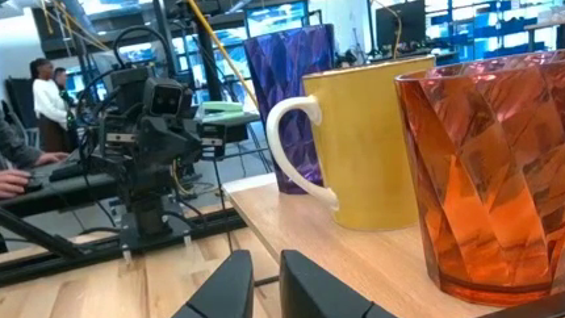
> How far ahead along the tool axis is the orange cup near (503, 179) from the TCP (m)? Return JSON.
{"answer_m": 0.076}
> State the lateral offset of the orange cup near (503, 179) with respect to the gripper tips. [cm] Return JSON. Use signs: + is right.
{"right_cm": 10.6}
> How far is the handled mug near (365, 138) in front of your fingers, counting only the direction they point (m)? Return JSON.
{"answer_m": 0.179}
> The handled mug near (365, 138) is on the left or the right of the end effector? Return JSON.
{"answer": "right"}
